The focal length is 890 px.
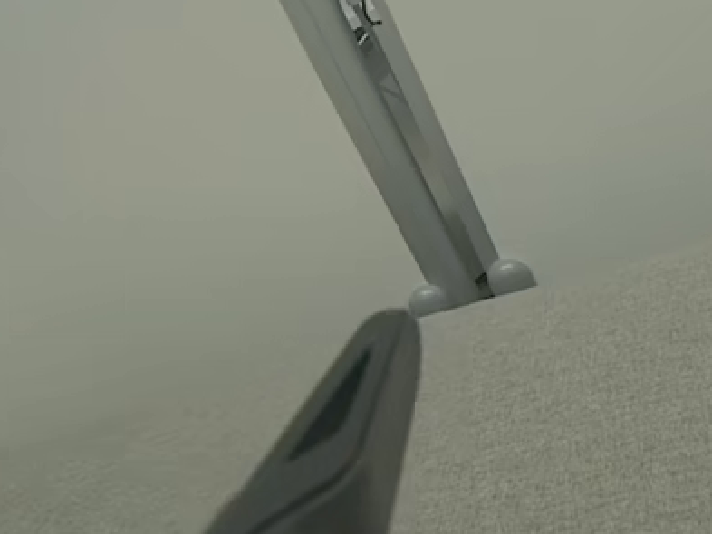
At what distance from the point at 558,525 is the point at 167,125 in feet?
1.872

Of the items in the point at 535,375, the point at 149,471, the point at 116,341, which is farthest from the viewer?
the point at 116,341

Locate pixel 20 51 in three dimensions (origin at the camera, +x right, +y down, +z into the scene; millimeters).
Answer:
(-256, -170, 785)

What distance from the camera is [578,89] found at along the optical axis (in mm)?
677

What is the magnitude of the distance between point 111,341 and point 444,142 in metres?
0.393

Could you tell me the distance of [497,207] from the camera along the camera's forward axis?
759mm

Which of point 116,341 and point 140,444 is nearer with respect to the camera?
point 140,444

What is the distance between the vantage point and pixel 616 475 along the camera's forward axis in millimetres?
307

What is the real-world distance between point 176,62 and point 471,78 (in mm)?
231

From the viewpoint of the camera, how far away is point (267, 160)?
0.778m

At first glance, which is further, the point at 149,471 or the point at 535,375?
the point at 149,471

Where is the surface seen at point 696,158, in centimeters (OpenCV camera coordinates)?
(26.7, -8.7, 67.6)

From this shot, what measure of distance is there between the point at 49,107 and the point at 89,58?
6.2 cm

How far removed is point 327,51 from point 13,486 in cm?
37.3

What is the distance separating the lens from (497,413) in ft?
1.230

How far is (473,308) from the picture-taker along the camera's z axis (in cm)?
48.8

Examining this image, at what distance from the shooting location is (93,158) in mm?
823

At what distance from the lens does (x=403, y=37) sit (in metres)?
0.700

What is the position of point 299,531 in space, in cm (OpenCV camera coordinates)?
(-0.4, 2.2, 7.9)

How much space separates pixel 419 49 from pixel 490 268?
20.6 centimetres

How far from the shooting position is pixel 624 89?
66.5 cm

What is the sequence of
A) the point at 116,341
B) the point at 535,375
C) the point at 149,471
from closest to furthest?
the point at 535,375 < the point at 149,471 < the point at 116,341
